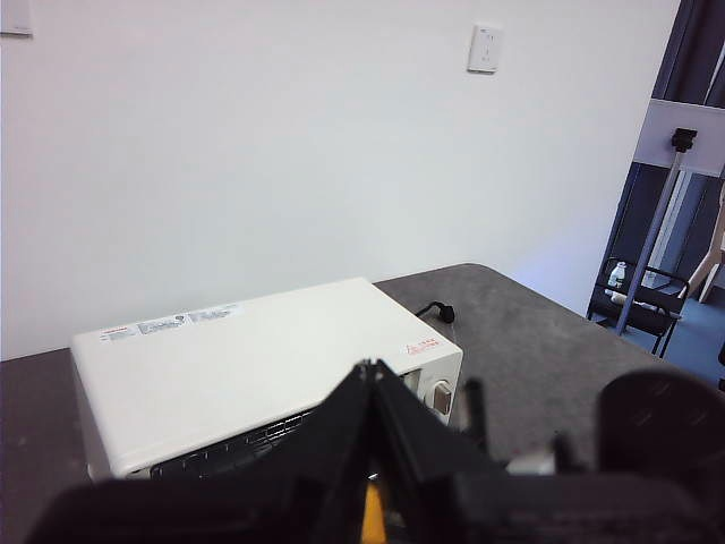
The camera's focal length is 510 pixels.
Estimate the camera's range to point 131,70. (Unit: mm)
It's about 711 millimeters away.
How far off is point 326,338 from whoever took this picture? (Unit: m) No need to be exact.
About 0.56 meters.
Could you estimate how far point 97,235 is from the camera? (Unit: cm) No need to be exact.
Around 78 centimeters.
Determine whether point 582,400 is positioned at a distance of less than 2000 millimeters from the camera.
yes
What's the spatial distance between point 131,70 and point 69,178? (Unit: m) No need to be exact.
The distance is about 0.17 meters.
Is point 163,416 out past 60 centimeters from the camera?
no
